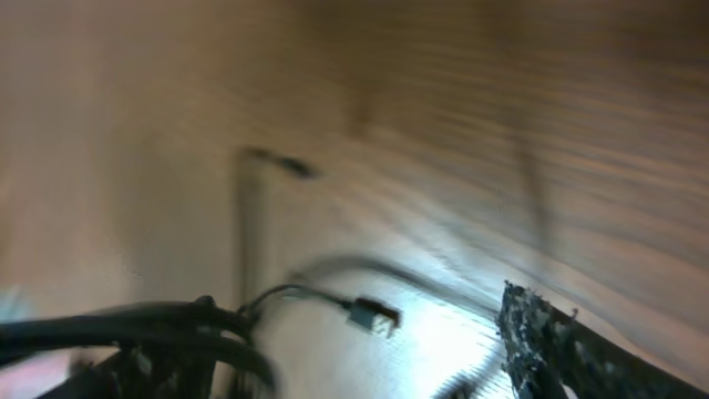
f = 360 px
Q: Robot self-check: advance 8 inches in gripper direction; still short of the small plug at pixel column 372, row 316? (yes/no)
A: no
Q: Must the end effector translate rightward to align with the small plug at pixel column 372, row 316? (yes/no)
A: yes
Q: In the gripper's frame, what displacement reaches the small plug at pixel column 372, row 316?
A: 0.6 inches right, 4.2 inches down, 4.7 inches forward
